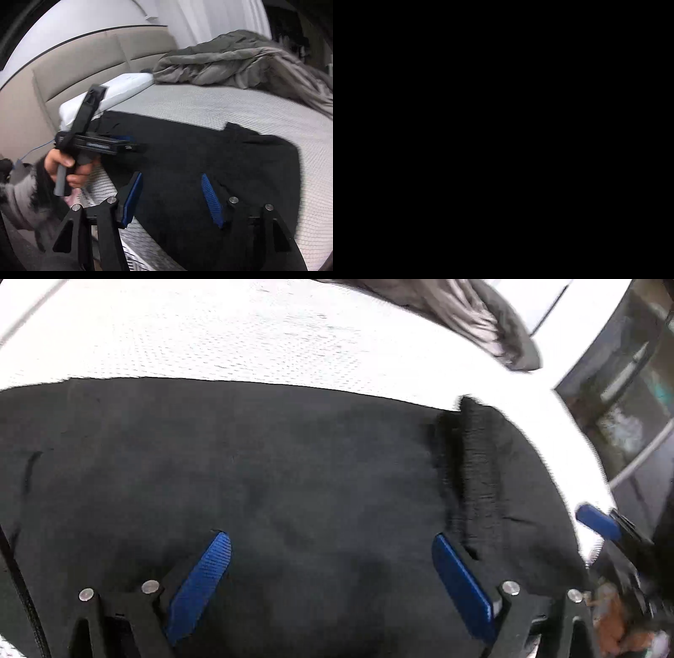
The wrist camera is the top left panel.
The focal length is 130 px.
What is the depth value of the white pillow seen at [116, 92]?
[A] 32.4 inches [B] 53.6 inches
[A] 32.4 inches
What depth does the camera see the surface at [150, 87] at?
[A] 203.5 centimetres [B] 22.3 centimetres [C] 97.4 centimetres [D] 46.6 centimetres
[C] 97.4 centimetres
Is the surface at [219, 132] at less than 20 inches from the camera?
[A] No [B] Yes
[B] Yes
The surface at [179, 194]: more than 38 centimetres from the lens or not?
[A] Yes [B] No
[B] No
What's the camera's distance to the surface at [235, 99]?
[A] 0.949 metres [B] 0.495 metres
[B] 0.495 metres
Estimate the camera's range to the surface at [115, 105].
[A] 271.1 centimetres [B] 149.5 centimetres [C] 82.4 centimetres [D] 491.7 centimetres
[C] 82.4 centimetres
